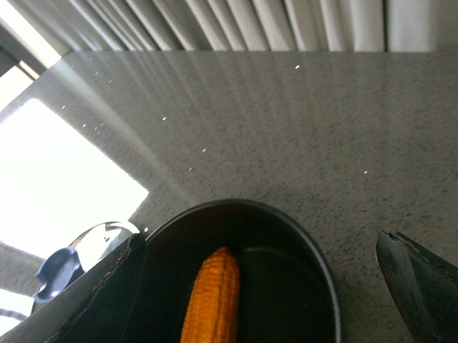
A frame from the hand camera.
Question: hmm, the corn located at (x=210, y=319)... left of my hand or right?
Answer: Left, I think.

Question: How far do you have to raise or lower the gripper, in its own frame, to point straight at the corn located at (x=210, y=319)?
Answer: Move the gripper 15.9 centimeters down.

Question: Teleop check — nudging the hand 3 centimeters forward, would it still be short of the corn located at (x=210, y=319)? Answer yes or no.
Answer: yes

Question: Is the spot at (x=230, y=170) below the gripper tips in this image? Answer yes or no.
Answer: No.

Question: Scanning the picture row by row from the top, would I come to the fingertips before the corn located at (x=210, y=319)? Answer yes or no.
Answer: Yes.

